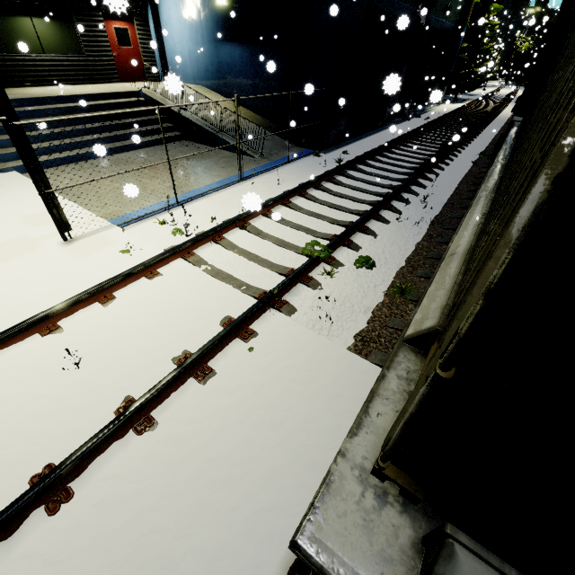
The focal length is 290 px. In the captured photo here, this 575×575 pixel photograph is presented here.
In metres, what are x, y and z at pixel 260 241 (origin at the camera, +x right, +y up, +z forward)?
(-0.54, 0.95, 5.89)

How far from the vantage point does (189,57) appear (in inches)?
555

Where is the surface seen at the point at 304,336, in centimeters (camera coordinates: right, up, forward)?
(23, -66, 390)

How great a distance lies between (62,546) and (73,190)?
813 cm

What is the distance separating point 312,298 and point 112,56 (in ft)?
53.1

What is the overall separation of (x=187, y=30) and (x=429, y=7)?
12.6m

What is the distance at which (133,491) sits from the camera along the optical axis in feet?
8.10

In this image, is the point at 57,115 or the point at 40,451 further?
the point at 57,115

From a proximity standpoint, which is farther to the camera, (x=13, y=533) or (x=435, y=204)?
(x=435, y=204)

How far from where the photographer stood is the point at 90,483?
2.52 m

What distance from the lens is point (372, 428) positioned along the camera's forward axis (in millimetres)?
1545

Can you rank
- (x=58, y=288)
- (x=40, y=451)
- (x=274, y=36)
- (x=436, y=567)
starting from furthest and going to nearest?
(x=274, y=36)
(x=58, y=288)
(x=40, y=451)
(x=436, y=567)

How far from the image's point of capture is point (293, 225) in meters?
6.45

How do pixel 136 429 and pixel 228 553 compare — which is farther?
pixel 136 429

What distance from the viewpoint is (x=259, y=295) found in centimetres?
445

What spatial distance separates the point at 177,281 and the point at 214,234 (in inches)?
57.8

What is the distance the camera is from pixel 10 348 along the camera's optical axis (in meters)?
3.54

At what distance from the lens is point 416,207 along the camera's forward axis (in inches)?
299

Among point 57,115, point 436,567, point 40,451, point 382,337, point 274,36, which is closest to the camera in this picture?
point 436,567

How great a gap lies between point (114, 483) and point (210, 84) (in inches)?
657

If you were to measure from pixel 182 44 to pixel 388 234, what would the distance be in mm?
14922

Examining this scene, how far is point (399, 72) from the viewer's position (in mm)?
16375

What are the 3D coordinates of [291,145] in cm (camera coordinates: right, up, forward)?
(17, 588, 1194)
